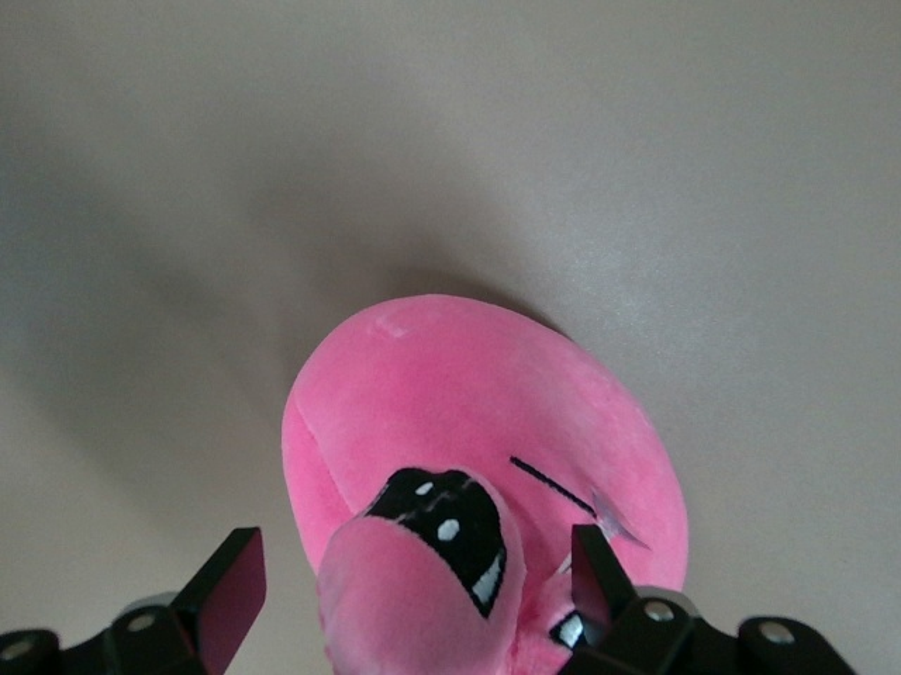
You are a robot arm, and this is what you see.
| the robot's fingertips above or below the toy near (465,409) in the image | Below. |
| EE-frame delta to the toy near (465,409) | Right 1.5cm / up 3.4cm / forward 2.3cm. |
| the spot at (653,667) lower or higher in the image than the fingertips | Lower. |
